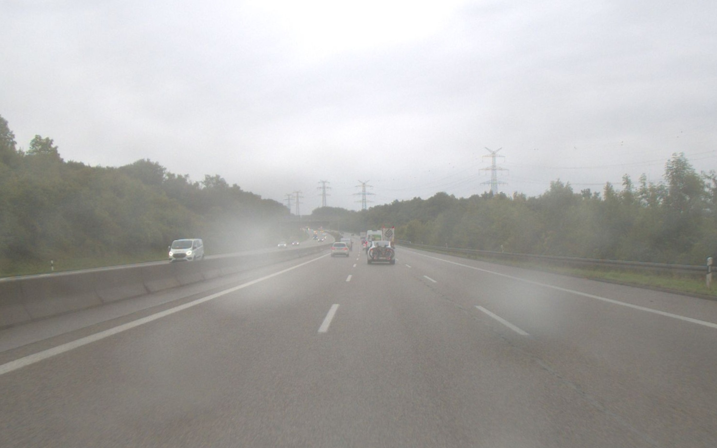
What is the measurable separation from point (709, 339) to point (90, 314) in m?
12.2

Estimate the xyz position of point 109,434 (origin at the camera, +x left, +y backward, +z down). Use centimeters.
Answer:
(197, -614, 159)

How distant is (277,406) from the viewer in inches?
291

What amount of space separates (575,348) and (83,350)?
7025 mm

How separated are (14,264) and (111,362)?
60.5 m

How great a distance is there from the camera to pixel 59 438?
6074 millimetres

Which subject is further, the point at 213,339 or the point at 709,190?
the point at 709,190

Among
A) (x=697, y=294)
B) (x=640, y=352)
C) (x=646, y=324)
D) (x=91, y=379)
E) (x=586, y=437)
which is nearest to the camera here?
(x=586, y=437)

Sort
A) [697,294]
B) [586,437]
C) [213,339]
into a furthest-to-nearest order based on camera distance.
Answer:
[697,294] > [213,339] > [586,437]

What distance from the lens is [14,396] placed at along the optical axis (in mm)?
7738

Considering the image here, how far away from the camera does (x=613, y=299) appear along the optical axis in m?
21.3

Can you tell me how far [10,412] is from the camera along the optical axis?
277 inches

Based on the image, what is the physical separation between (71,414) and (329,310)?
427 inches

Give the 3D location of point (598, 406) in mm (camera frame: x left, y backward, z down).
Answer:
(-2288, -7357, 1656)

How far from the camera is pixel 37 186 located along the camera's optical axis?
74296 mm

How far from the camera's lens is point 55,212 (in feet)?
254

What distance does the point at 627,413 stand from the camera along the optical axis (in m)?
7.10

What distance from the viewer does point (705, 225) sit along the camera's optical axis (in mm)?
38118

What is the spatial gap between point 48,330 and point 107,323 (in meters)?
1.14

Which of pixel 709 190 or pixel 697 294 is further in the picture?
pixel 709 190

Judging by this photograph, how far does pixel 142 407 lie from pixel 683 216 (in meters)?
34.4

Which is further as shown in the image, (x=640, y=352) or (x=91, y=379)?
(x=640, y=352)

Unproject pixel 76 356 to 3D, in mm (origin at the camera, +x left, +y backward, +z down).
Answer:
(3813, -10553, 1711)
